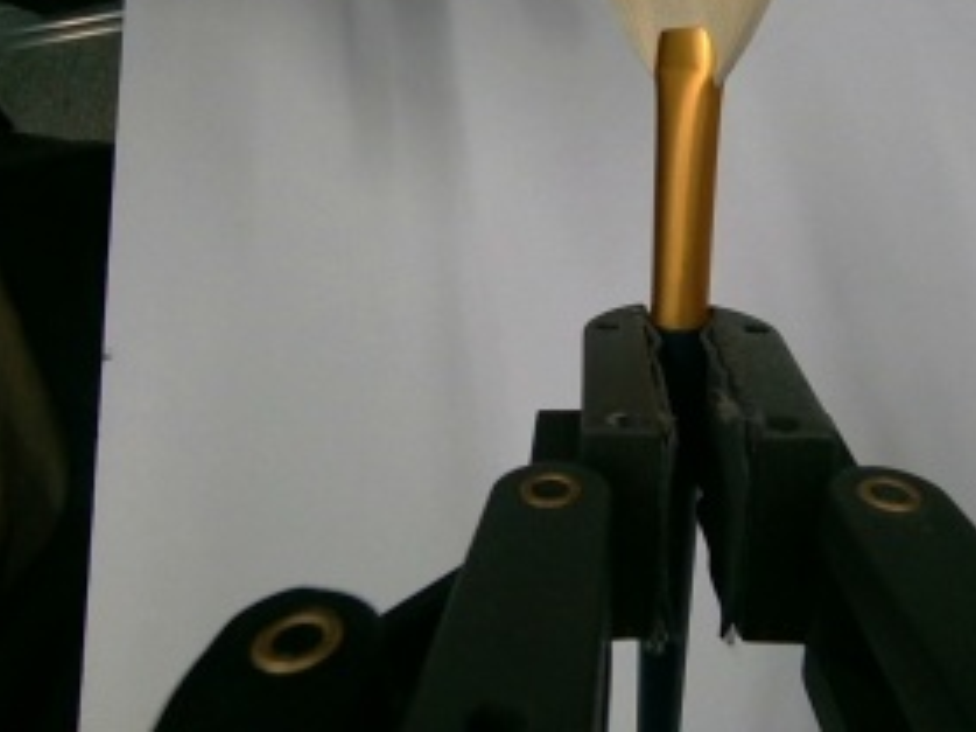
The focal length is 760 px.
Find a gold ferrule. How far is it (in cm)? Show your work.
Position in the image: (687, 92)
Edges: (683, 327), (688, 29)
Apparent size = sqrt((688 - 683)**2 + (327 - 29)**2) = 298 px
Actual size ~ 3.6 cm
Distance = focal length * actual size / apparent size = 760 * 3.6 / 298 = 9.2 cm
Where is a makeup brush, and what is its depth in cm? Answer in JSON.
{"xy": [708, 15], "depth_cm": 8.7}
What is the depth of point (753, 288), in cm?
23.8
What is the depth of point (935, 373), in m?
0.223
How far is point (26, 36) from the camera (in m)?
1.212
